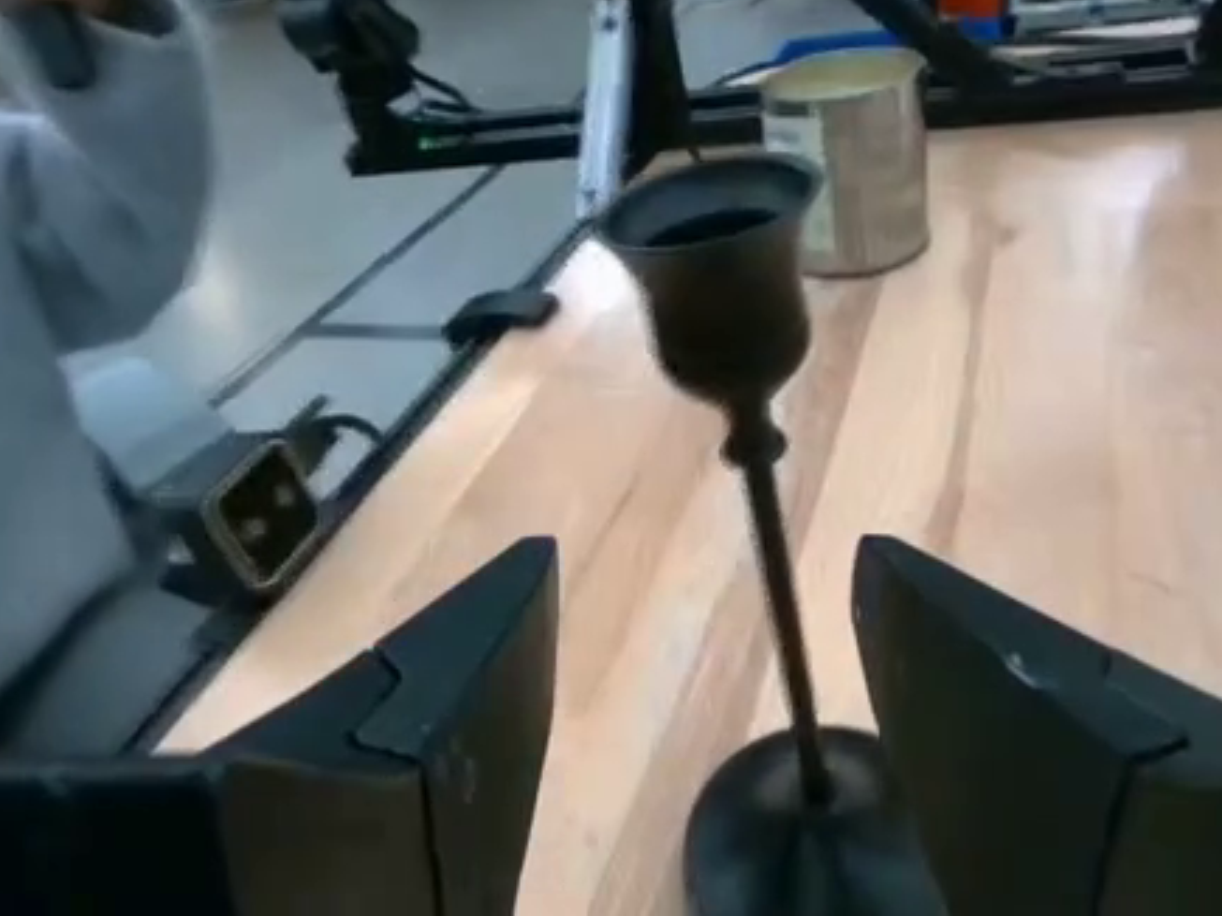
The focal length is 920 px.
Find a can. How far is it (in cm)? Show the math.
Position in the image: (838, 99)
Edge pixels: (841, 52), (850, 274)
Apparent span = √((850 - 841)² + (274 - 52)²) = 222 px
True span ≈ 10.7 cm
Depth = focal length × true span / apparent span = 920 × 10.7 / 222 = 44.3 cm
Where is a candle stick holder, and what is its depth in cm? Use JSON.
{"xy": [799, 833], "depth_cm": 21.1}
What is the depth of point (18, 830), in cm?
3.6
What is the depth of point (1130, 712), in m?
0.064
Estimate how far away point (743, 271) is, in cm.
12.4
